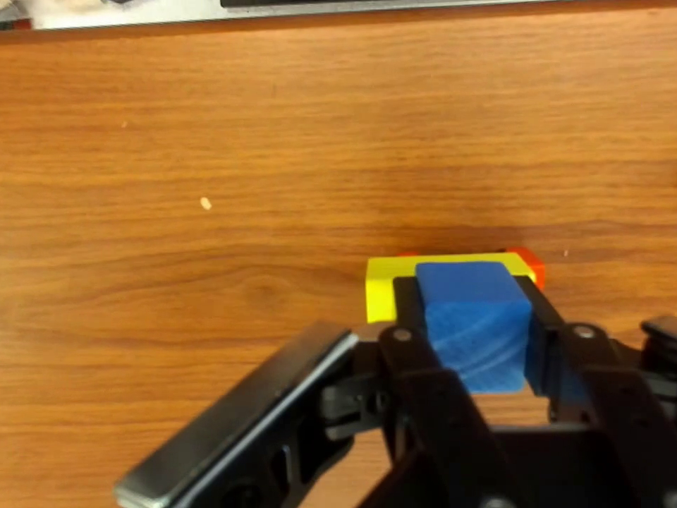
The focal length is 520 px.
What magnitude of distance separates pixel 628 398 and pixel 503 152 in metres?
0.153

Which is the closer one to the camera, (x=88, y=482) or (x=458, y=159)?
(x=458, y=159)

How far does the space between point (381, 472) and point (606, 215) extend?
171 mm

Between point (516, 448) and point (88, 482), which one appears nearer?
point (516, 448)

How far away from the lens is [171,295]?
0.848 feet

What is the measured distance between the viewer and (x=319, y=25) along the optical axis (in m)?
0.223

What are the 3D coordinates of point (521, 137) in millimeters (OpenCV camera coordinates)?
(81, -52, 222)

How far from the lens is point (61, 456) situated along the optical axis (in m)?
0.288

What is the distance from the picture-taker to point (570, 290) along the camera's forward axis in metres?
0.236

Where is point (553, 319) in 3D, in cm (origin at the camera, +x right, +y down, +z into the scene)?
(5.9, 1.8, 13.6)

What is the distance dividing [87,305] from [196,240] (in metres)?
0.065

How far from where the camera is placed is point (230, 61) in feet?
0.755

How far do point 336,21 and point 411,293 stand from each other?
0.131 m

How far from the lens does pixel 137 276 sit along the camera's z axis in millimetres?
258

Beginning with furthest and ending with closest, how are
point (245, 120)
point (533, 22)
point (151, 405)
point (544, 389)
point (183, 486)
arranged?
point (151, 405)
point (245, 120)
point (533, 22)
point (544, 389)
point (183, 486)

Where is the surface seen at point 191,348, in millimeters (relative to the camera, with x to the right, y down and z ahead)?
(-72, 47, 264)

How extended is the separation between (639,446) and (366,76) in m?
0.185

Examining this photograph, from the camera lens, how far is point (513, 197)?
229 millimetres

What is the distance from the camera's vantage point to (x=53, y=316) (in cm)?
26.8

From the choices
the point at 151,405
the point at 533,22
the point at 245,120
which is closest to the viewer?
the point at 533,22

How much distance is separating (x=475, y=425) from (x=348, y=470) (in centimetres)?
20.7

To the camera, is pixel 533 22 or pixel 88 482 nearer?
pixel 533 22

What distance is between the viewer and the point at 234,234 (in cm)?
24.8
